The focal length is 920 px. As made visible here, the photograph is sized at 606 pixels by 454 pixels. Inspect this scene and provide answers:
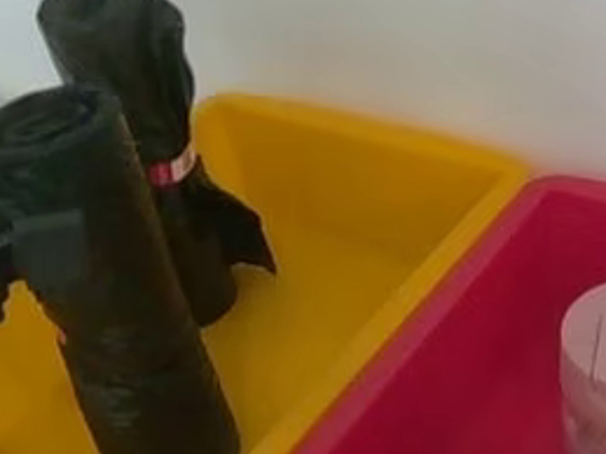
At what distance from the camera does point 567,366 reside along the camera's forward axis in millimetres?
277

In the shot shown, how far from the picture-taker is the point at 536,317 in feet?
1.256

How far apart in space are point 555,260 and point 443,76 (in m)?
0.094

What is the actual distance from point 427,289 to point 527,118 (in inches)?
3.99

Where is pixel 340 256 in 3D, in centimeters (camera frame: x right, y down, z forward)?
(1.9, 1.5, 45.9)

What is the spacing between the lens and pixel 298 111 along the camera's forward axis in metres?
0.456

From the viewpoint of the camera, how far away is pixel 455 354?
1.085 ft

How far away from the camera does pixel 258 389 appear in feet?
1.309

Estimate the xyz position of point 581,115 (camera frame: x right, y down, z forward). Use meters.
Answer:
(0.111, -0.043, 0.371)

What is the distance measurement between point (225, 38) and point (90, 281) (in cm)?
22.5

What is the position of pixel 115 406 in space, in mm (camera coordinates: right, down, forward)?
(-65, 63, 317)

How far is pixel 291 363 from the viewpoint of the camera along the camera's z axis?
40.7cm

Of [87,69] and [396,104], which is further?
[396,104]

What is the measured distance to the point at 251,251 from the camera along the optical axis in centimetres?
44.5

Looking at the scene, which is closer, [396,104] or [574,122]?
[574,122]

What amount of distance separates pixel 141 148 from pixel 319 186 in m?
0.109

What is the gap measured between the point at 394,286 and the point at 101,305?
175 millimetres

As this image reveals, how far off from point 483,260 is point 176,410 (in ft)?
0.406

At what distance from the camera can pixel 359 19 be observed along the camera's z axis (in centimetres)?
42.0

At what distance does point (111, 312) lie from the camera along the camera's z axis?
0.300 meters
